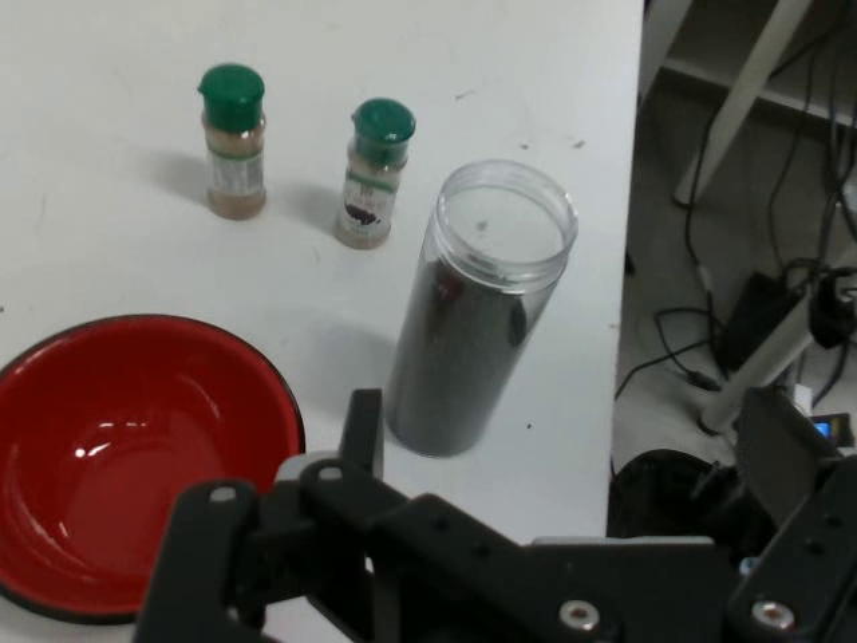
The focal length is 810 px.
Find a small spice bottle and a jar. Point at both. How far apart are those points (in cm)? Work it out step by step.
Small spice bottle: at (384, 123), depth ≈ 47.7 cm
Jar: at (501, 233), depth ≈ 34.3 cm
Offset in the image plane ≈ 9.7 cm
Depth offset = 47.7 − 34.3 = 13.4 cm
Straight-line distance = √(offset in the image plane² + depth offset²) = √(9.7² + 13.4²) = 16.5 cm
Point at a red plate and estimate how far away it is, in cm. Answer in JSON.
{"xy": [126, 409], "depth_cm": 43.2}
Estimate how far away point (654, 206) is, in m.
1.410
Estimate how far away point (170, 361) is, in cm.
42.8
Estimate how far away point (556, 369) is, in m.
0.522
